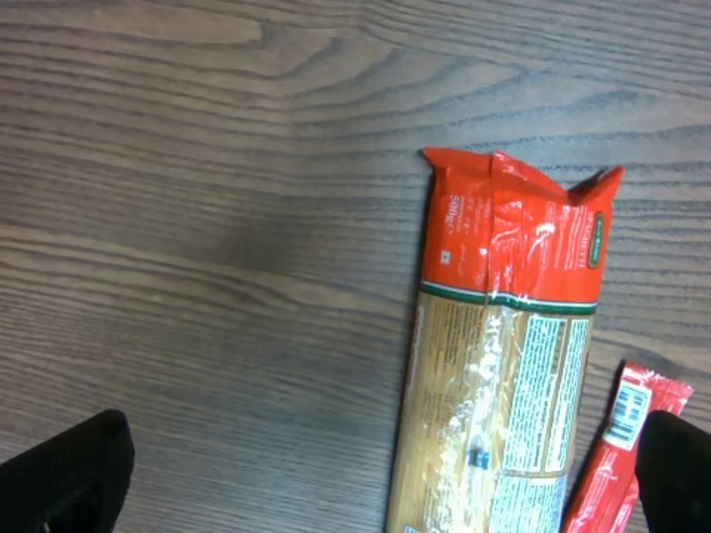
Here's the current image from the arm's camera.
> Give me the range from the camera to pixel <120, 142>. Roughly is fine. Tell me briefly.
The camera depth at pixel <120, 142> is 249 millimetres.
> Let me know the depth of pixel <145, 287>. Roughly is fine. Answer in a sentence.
As far as I can tell, pixel <145, 287> is 257 millimetres from the camera.
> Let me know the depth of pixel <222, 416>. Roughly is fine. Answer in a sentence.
The estimated depth of pixel <222, 416> from the camera is 263 millimetres.
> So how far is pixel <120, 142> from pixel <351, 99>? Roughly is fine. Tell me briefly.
Pixel <120, 142> and pixel <351, 99> are 119 millimetres apart.
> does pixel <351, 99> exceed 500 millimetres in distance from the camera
No
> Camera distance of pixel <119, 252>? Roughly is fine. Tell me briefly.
Pixel <119, 252> lies at roughly 256 millimetres from the camera.
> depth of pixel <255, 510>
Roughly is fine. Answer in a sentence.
Relative to the camera, pixel <255, 510> sits at a depth of 268 millimetres.
